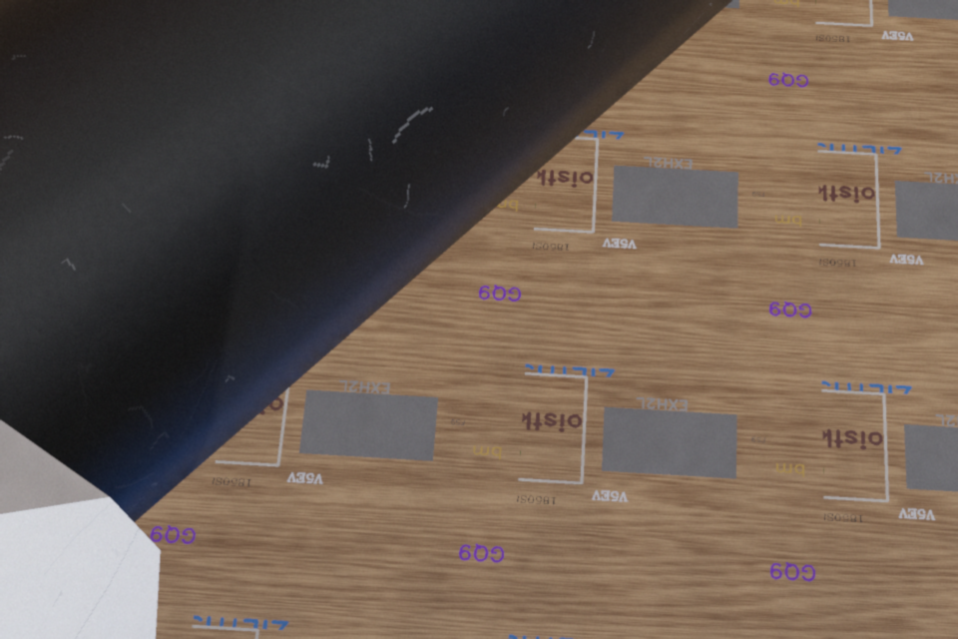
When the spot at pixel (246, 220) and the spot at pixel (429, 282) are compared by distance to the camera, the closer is the spot at pixel (246, 220).
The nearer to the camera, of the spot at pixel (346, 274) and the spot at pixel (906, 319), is the spot at pixel (346, 274).
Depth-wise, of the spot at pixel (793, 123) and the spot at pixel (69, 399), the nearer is the spot at pixel (69, 399).
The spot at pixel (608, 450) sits 1.63 m from the camera.
